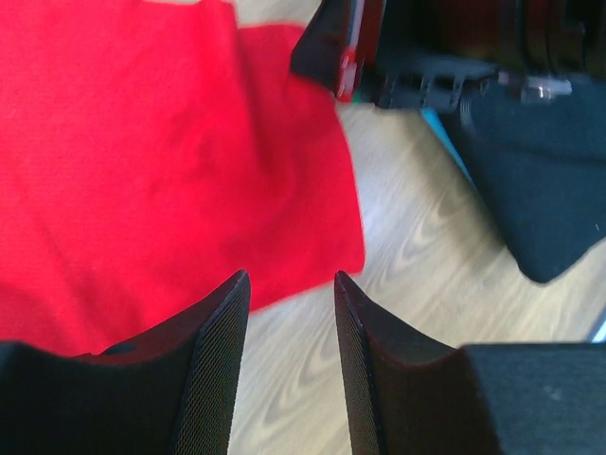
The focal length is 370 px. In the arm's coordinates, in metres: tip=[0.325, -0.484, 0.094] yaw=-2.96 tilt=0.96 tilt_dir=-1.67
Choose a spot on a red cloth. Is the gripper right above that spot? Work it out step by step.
Red cloth: pixel (169, 161)
Spot straight below the gripper: (250, 267)
Offset right in the image: about -0.044 m
Offset up in the image: about 0.058 m
Image right, in the arm's axes = (cos(yaw), sin(yaw)) = (cos(-2.96), sin(-2.96)) = (-0.984, -0.181)
Image up, in the arm's axes = (-sin(yaw), cos(yaw)) = (0.181, -0.984)
Move = offset right * image right + offset up * image up = -0.044 * (-0.984, -0.181) + 0.058 * (0.181, -0.984) = (0.054, -0.049) m
Goal = tip + move = (0.325, -0.484) + (0.054, -0.049) = (0.379, -0.533) m
Length of the move = sqrt(0.054^2 + (-0.049)^2) = 0.073 m
Lined up (within 0.02 m)? 0.073 >= 0.02, so no
